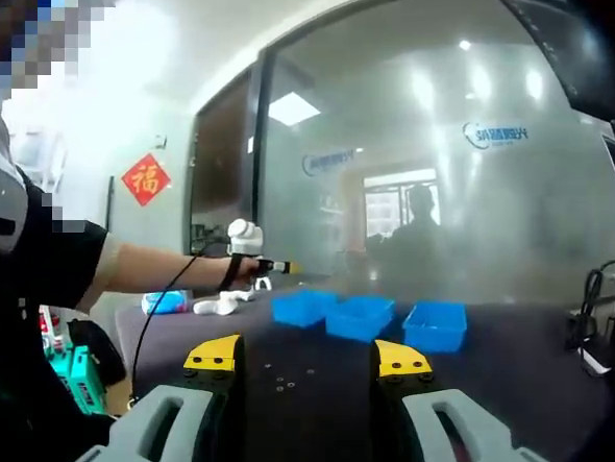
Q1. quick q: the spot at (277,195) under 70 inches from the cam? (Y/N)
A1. Y.

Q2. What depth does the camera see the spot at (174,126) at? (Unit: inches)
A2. It's 61.7 inches away.

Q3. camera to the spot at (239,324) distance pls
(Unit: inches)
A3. Approximately 19.7 inches.

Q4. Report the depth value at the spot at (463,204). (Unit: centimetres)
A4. Looks like 54.3 centimetres.

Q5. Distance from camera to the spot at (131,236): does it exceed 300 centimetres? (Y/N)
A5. N.

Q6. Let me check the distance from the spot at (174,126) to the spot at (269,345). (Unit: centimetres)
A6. About 200.6 centimetres, straight-line.

